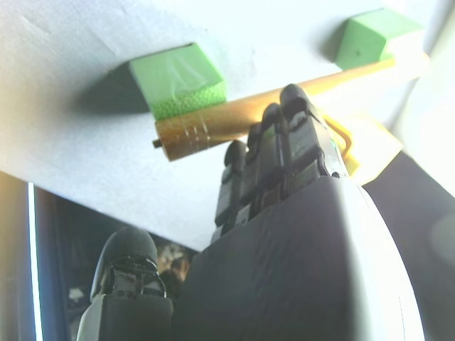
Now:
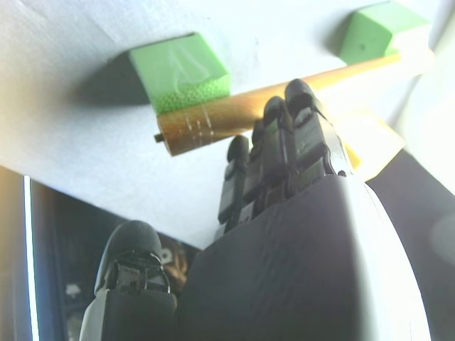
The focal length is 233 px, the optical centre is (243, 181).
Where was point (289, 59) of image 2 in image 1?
[286, 66]
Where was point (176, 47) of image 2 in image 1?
[175, 59]
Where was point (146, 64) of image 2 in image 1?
[145, 75]
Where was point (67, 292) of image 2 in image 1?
[70, 296]
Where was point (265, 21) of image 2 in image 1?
[261, 31]
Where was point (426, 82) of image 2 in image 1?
[424, 85]
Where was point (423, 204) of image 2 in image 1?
[423, 206]
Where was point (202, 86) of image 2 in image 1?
[199, 93]
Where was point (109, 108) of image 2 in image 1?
[111, 117]
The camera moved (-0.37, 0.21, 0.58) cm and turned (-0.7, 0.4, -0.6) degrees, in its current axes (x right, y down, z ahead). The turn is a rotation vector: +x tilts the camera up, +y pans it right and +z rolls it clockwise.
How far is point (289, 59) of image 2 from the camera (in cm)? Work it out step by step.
In image 1: (286, 66)
Lens distortion: small
With the camera's turn undone = (286, 66) rotated by (0.7, -0.4, 0.6) degrees = (286, 63)
Parallax in y = 63 - 59 = 4 px, too small to triangulate
Depth ≈ 28.7 cm
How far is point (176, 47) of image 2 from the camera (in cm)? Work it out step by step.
In image 1: (175, 59)
Lens distortion: small
With the camera's turn undone = (175, 59) rotated by (0.7, -0.4, 0.6) degrees = (174, 54)
Parallax in y = 54 - 47 = 7 px, too small to triangulate
Depth ≈ 18.2 cm
